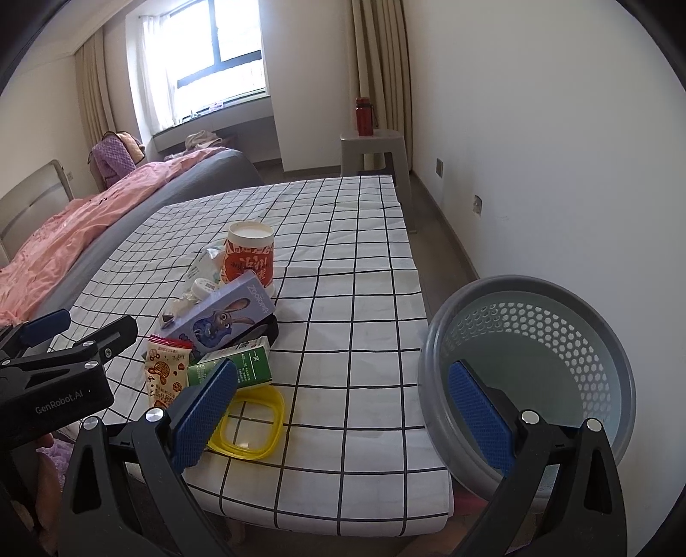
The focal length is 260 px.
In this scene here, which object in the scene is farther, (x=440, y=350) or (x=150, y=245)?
(x=150, y=245)

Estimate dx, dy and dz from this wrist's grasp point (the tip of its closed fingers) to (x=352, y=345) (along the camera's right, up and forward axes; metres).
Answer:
(0.007, -0.020, 0.124)

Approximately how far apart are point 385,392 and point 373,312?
0.315 feet

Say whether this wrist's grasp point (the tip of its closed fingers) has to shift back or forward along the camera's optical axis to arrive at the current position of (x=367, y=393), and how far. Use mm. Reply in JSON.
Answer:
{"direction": "forward", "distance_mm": 84}

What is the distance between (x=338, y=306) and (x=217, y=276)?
156mm

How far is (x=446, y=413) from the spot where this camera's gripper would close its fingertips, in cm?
9.9

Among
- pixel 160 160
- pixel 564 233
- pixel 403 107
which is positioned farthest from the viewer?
pixel 160 160

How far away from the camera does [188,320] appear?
22.1 centimetres

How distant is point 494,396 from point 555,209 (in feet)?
1.858

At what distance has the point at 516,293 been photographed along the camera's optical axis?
0.278 meters

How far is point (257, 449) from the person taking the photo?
0.585 ft

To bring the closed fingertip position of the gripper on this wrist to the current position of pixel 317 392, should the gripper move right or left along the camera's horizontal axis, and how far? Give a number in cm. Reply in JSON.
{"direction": "left", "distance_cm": 2.5}

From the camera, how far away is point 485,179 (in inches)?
28.86

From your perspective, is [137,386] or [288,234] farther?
[288,234]

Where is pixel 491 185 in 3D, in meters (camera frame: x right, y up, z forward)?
(0.471, 0.326, 0.699)

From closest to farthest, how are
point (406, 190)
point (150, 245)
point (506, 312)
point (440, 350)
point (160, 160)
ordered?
point (440, 350)
point (506, 312)
point (150, 245)
point (406, 190)
point (160, 160)

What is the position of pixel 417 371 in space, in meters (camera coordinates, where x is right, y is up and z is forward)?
(0.066, -0.075, 0.222)

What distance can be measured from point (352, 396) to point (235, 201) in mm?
567

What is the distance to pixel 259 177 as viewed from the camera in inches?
50.91

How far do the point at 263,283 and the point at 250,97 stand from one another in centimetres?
252.6

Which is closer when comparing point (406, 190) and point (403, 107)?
point (406, 190)

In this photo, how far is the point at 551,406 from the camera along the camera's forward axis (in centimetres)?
26.4

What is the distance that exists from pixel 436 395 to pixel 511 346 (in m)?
0.223

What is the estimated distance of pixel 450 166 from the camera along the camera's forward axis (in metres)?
1.035

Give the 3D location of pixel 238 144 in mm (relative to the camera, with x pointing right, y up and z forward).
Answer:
(-1056, 1441, 2213)

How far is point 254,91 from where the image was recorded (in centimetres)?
203.7

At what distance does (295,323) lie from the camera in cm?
28.3
